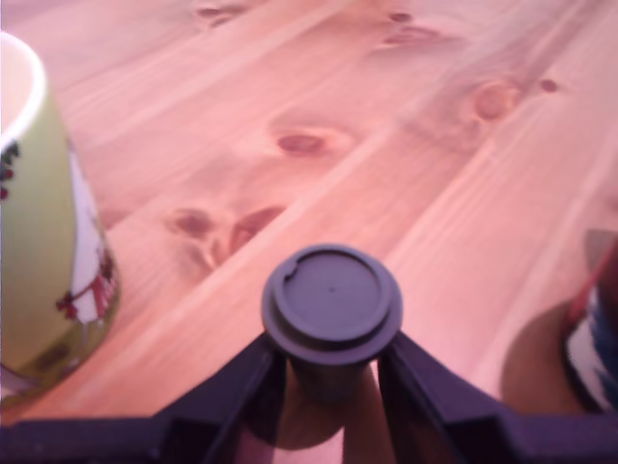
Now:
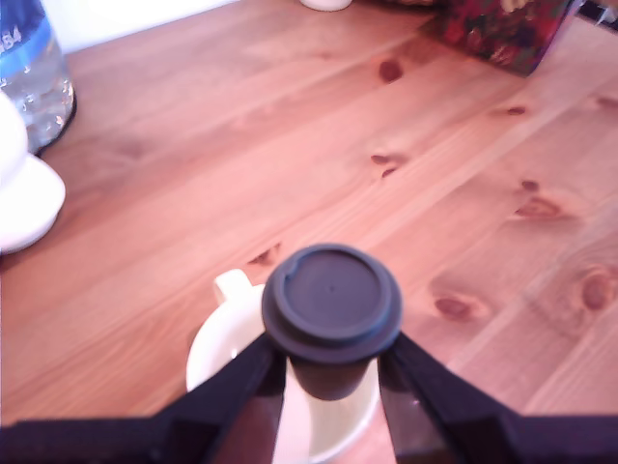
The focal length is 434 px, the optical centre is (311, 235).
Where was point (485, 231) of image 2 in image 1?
[344, 63]
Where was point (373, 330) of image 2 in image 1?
moved
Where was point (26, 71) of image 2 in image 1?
out of view
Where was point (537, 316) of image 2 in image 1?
[416, 136]
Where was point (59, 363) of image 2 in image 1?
out of view
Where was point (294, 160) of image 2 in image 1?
[87, 24]
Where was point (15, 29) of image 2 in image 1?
out of view
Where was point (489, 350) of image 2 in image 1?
[352, 181]
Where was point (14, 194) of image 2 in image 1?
out of view
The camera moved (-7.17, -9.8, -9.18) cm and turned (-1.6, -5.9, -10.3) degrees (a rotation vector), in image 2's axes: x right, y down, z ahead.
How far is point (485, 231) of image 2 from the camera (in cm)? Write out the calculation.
In image 1: (344, 63)
Lens distortion: small
With the camera's turn undone = (344, 63) rotated by (1.6, 5.9, 10.3) degrees = (422, 59)
Disparity in y = 59 - 231 = -172 px
Pixels from centre = 59 - 235 = -176 px
Depth = (focal length * move down - pixels from centre * move ahead) / disparity = (434 * (-9.8) - (-176) * (-9.18)) / (-172) = (-4253.2 - 1615.68) / (-172) = -5868.88 / (-172) = 34.1 cm
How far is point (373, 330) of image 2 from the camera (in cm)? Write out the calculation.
In image 1: it moved, so can't triangulate
Estimated depth: about 10.2 cm
